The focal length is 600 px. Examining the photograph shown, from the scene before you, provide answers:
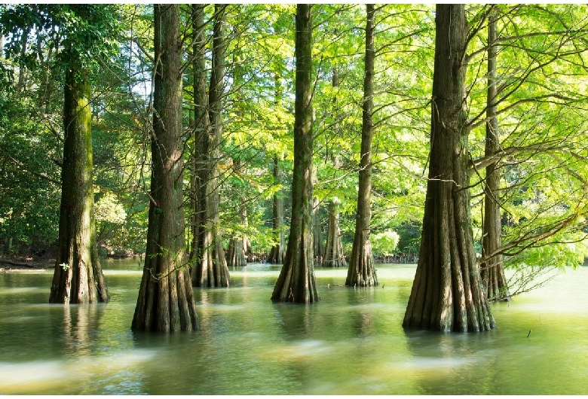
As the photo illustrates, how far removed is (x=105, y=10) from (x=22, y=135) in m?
10.5

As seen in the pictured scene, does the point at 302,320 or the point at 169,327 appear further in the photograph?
the point at 302,320

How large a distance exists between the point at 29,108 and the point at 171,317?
40.0ft

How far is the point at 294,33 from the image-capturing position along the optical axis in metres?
16.2

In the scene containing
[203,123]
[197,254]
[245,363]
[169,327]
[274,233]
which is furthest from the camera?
[274,233]

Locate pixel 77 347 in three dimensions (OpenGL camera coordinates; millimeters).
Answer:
(-2680, -1832, -7457)

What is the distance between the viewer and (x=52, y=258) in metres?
26.9

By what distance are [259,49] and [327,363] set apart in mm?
11434

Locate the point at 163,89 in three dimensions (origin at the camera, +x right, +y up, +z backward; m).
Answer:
(-1.83, 1.54, -8.47)

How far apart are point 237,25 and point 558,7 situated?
587 centimetres

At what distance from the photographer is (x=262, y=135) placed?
1698cm

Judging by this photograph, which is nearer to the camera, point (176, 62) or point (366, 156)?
point (176, 62)

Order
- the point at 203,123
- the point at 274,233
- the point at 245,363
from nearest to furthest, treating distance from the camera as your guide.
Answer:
the point at 245,363 < the point at 203,123 < the point at 274,233

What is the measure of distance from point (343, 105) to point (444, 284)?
8562 millimetres

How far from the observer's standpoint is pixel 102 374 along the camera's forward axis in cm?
605

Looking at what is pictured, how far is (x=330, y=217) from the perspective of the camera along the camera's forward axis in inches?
1003

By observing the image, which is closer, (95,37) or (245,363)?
(245,363)

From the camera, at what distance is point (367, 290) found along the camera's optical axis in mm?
14711

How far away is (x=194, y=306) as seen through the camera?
8.58 meters

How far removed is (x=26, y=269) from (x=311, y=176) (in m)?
14.0

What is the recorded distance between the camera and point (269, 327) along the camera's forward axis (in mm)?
8977

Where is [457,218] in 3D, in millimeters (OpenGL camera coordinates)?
(2313, -271, -8508)

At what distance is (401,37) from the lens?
50.6 ft
